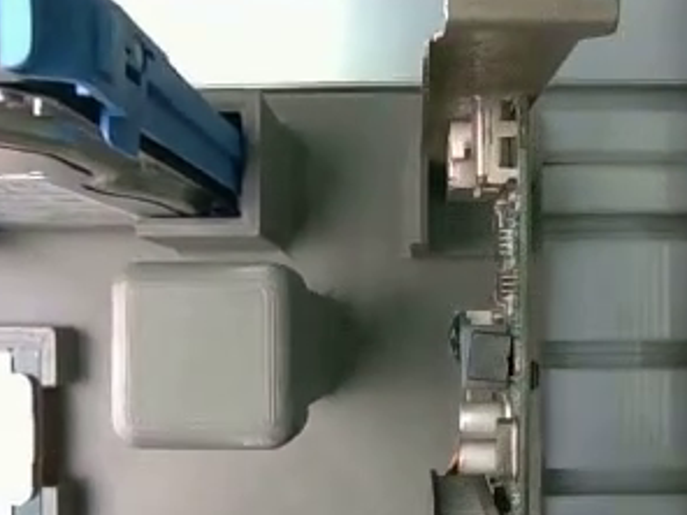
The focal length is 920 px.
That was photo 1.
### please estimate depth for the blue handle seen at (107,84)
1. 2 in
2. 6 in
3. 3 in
2. 6 in

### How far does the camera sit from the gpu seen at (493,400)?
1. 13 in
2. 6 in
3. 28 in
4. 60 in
2. 6 in

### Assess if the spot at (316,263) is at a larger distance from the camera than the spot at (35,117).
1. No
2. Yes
2. Yes

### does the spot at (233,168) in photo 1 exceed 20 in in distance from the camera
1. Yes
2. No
2. No

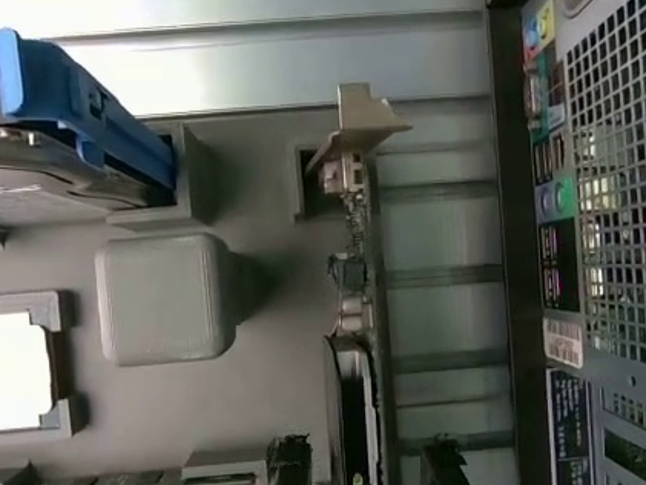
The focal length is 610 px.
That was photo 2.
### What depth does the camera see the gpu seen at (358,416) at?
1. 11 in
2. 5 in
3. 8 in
3. 8 in

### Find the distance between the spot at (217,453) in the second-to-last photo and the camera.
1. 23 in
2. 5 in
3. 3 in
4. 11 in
4. 11 in

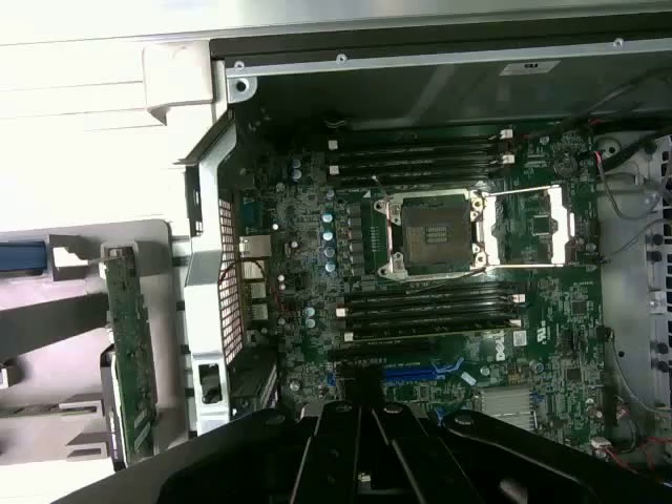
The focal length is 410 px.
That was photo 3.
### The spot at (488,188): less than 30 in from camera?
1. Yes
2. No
1. Yes

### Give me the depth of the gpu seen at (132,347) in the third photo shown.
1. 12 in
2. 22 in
1. 12 in

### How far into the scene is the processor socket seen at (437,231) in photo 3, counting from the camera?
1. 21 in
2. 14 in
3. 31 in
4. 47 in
2. 14 in

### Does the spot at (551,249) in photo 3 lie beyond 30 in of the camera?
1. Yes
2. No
2. No

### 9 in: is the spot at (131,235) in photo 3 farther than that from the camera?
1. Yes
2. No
1. Yes

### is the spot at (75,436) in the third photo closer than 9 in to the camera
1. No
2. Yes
1. No

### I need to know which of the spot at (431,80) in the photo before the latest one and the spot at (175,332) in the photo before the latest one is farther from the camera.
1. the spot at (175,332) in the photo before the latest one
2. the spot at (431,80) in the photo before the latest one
2. the spot at (431,80) in the photo before the latest one

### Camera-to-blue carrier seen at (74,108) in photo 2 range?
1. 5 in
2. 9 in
1. 5 in

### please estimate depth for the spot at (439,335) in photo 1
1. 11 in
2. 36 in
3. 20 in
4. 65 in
1. 11 in

